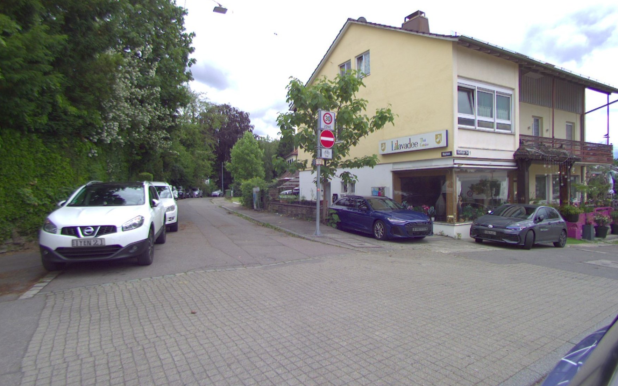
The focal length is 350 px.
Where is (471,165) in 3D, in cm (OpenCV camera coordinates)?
(622, -103, 1361)

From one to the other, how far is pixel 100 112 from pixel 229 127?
6945 centimetres

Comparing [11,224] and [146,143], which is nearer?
[11,224]

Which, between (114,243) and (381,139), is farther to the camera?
(381,139)

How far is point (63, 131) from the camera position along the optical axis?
859cm

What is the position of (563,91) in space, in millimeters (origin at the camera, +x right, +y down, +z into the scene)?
(14608, -5613, 20542)

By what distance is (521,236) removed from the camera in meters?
11.2

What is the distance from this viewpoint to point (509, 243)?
12514mm

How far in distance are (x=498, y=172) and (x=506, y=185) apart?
3.05 ft

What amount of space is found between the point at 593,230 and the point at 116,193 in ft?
66.1

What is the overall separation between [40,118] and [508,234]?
13369 mm

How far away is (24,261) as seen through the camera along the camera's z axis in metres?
6.77

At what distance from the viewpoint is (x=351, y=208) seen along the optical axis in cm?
1344

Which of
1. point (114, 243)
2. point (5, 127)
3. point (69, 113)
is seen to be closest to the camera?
point (114, 243)

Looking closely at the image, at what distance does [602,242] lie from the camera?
15.8 metres

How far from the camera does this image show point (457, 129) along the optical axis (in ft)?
42.8

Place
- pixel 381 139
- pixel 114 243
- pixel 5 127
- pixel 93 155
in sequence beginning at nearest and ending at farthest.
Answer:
pixel 114 243 < pixel 5 127 < pixel 93 155 < pixel 381 139

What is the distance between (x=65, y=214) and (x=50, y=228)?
12.4 inches

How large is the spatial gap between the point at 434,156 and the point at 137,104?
469 inches

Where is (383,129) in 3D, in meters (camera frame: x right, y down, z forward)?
(3.40, -2.82, 16.03)

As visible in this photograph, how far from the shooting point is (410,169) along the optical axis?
48.7ft

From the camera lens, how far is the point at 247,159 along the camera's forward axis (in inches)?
1751

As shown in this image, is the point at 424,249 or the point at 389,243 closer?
the point at 424,249
